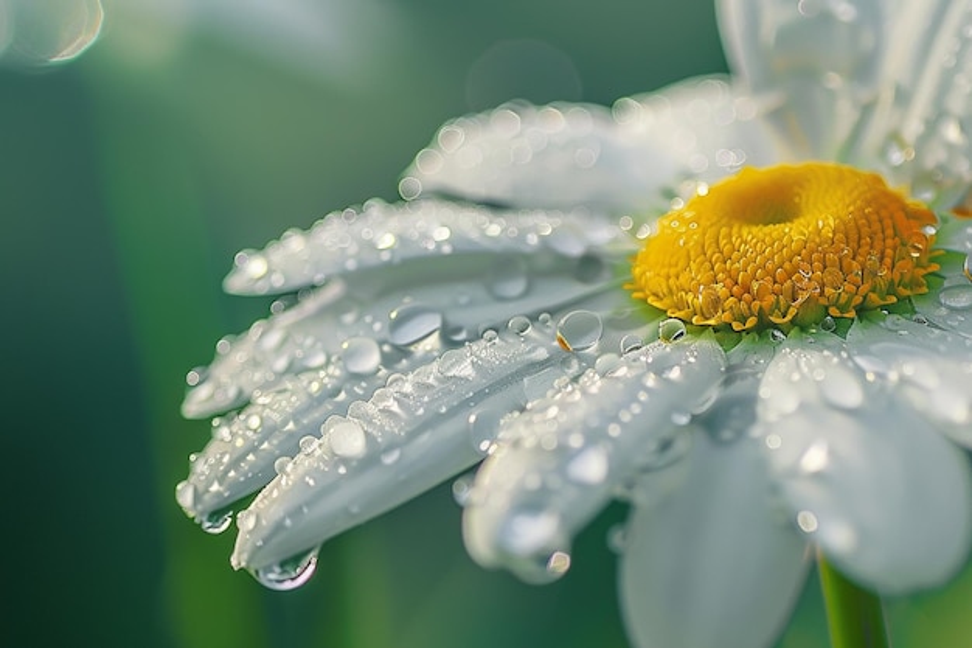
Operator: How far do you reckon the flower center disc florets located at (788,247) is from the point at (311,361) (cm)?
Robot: 2.4 cm
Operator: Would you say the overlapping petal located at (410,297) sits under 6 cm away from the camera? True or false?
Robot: false
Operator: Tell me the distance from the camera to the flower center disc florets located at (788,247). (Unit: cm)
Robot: 8.8 cm
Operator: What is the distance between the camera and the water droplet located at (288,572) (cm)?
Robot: 7.5 cm
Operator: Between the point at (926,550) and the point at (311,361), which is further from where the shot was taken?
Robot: the point at (311,361)
